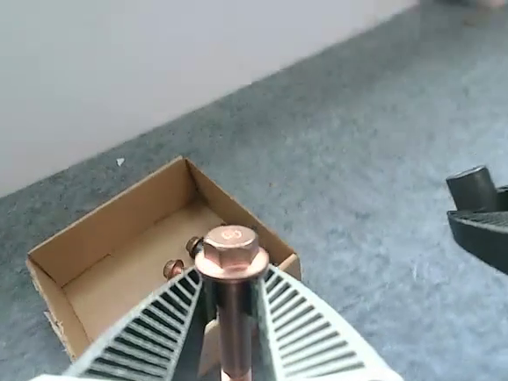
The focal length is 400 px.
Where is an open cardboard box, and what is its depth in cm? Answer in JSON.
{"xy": [115, 224], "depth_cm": 34.1}
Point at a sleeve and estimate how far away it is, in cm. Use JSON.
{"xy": [474, 186], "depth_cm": 18.2}
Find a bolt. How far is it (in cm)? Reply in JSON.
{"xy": [231, 255], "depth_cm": 11.1}
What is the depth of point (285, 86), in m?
0.481
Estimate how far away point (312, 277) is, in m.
0.312
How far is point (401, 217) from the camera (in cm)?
33.3
